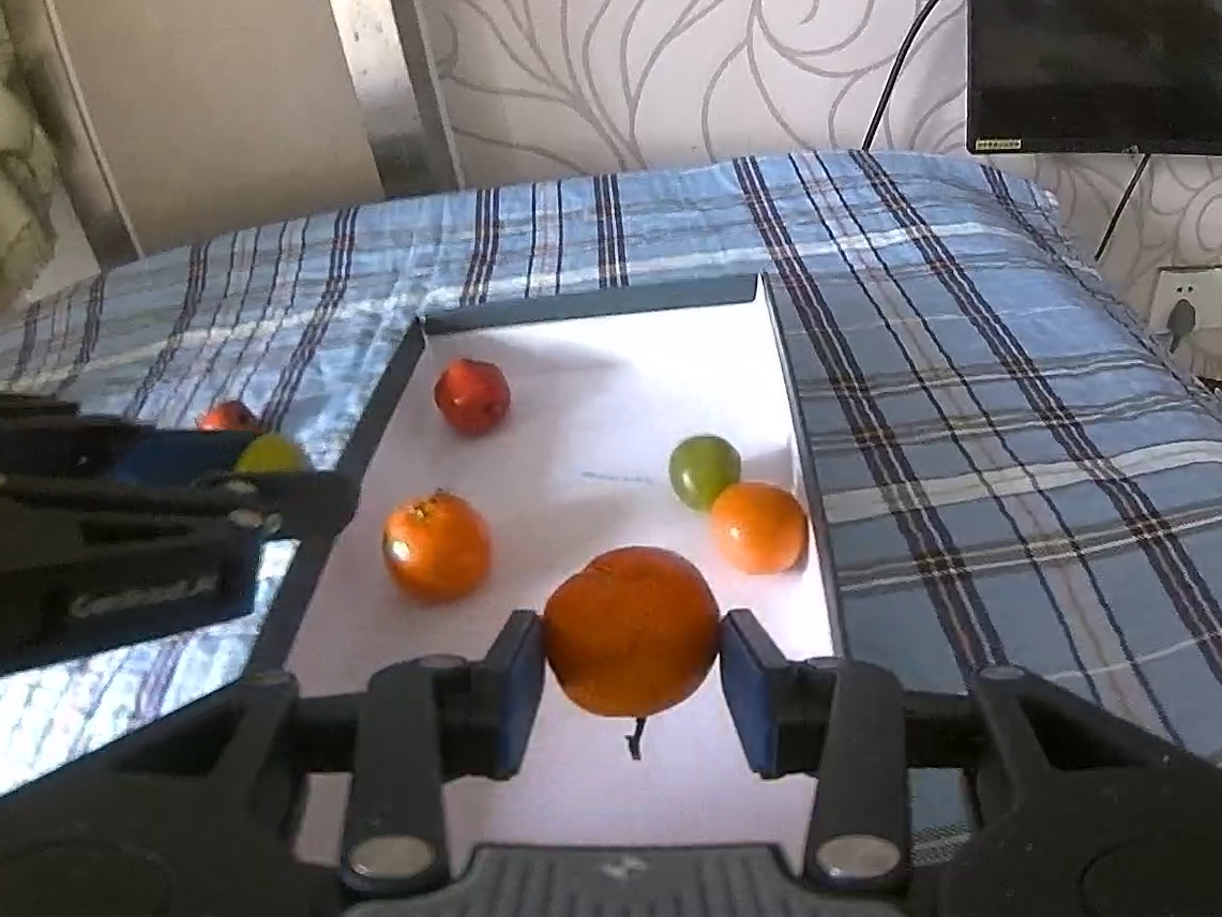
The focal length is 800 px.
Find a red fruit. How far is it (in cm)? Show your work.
Position in the image: (473, 397)
Edge pixels: (454, 358), (491, 432)
Span in pixels = sqrt((491 - 454)**2 + (432 - 358)**2) = 83 px
True span ~ 3.7 cm
Depth = focal length * true span / span in pixels = 800 * 3.7 / 83 = 35.7 cm
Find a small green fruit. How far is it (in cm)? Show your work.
Position in the image: (700, 470)
Edge pixels: (676, 493), (729, 443)
Span in pixels = sqrt((729 - 676)**2 + (493 - 443)**2) = 73 px
True span ~ 2.7 cm
Depth = focal length * true span / span in pixels = 800 * 2.7 / 73 = 29.6 cm
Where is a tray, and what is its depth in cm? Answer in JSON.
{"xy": [615, 351], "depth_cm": 38.2}
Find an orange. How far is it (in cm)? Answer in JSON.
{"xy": [632, 629], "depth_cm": 13.2}
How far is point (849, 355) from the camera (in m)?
0.37
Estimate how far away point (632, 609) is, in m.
0.13
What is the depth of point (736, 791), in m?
0.21
